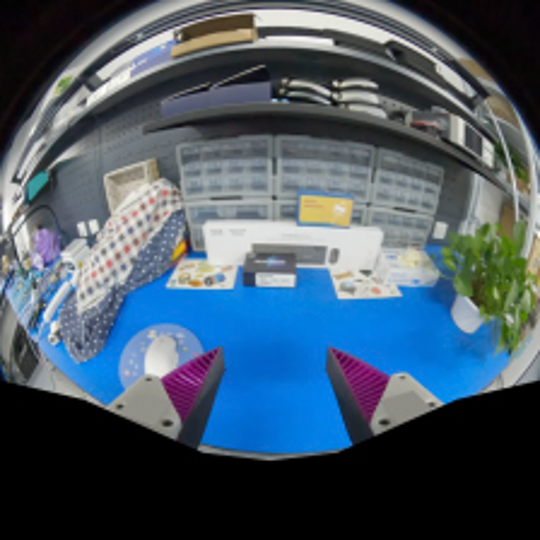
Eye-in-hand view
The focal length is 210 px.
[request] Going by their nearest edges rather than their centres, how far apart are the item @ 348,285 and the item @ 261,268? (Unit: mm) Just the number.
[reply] 110
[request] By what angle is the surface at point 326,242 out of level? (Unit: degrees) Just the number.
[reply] 88
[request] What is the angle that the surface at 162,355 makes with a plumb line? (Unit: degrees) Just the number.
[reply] 69
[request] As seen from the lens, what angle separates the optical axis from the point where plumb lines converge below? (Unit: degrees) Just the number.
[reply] 53
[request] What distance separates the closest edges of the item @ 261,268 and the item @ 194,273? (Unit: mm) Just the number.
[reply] 33
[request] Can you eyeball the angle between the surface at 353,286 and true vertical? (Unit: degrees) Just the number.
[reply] 89
